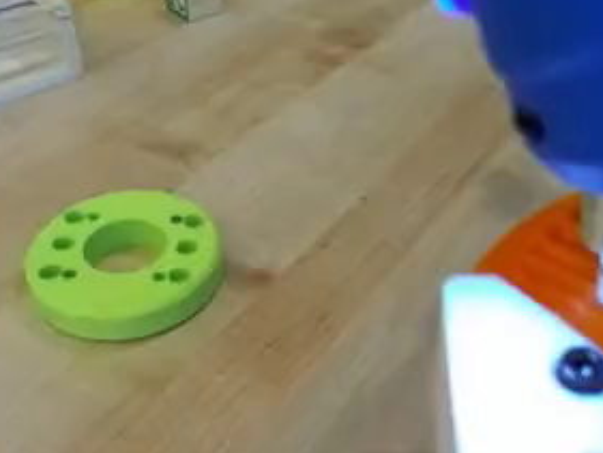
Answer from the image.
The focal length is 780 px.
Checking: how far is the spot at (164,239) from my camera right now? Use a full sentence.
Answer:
The depth of the spot at (164,239) is 39.7 centimeters.
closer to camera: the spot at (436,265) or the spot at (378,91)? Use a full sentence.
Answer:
Checking the spot at (436,265) against the spot at (378,91), the one with less depth is the spot at (436,265).
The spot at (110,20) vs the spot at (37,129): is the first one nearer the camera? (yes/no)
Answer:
No
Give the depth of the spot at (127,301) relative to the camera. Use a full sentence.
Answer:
The range from the camera to the spot at (127,301) is 36.1 centimeters.
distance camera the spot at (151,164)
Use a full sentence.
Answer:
From the viewpoint of this photo, the spot at (151,164) is 47.0 centimeters away.
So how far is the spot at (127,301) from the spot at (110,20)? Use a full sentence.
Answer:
As the crow flies, the spot at (127,301) to the spot at (110,20) is 31.5 centimeters.
